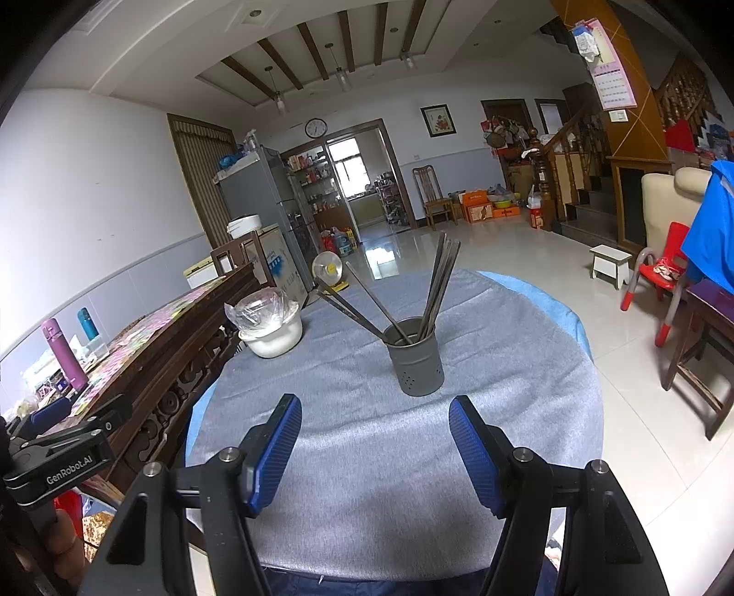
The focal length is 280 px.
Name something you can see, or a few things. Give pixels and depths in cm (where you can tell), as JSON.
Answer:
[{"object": "grey perforated utensil holder", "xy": [415, 359], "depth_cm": 39.1}, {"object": "wooden chair", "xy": [677, 353]}]

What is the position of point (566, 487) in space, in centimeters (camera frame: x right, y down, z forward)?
(5.8, 4.9, 5.9)

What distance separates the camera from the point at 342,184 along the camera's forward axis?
4.47 m

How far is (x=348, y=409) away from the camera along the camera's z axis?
449 mm

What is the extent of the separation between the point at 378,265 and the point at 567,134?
110.13 inches

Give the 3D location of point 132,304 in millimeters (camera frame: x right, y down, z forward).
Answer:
(-1503, -121, 1305)

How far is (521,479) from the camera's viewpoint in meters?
0.06

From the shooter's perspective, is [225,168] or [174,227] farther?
[225,168]

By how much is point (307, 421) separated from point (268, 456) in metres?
0.40

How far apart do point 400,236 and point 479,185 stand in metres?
1.66

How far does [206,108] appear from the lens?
221.0cm

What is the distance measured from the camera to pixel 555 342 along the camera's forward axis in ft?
1.30

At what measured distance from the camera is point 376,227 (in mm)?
4838

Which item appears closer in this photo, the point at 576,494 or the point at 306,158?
the point at 576,494

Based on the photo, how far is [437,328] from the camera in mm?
573

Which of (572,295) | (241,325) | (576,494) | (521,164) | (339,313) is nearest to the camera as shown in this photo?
(576,494)

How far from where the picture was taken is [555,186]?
231.1 centimetres

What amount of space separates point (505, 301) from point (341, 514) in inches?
20.12
